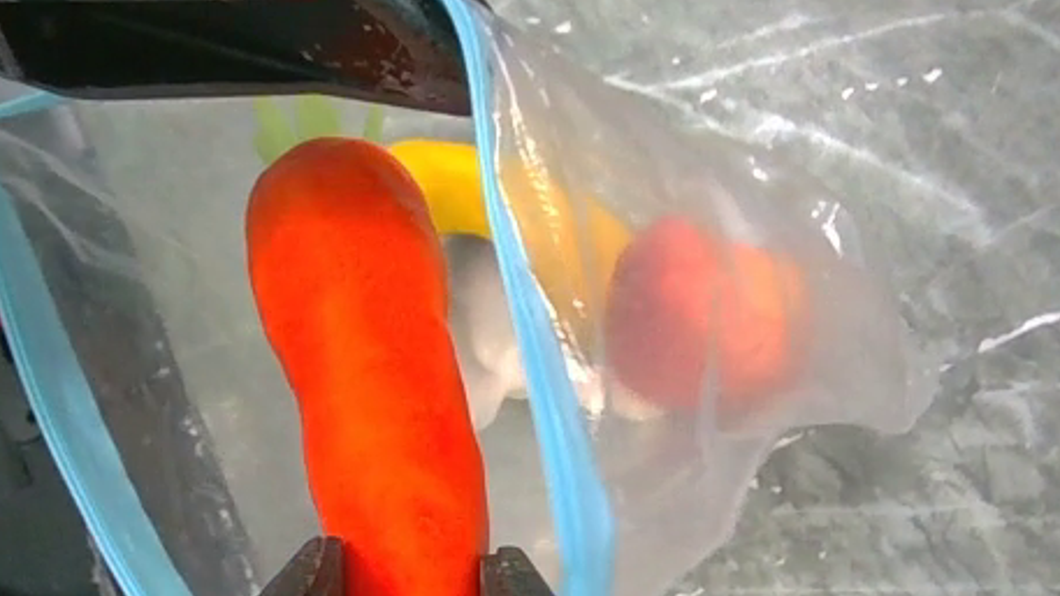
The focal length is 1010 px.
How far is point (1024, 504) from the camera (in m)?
0.35
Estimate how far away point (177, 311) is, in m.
0.44
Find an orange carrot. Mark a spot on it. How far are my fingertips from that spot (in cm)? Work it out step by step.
Where the fingertips would meet: pixel (417, 565), depth ≈ 14.9 cm
Orange carrot: pixel (372, 400), depth ≈ 15.1 cm
Ahead = object depth - fingertip depth = 15.1 - 14.9 = 0.2 cm
Right of the fingertips ≈ -0.7 cm
Down from the fingertips ≈ -2.4 cm
Straight-line distance = √(ahead² + right² + down²) = √(0.2² + (-0.7)² + (-2.4)²) = 2.5 cm
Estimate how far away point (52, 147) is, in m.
0.45
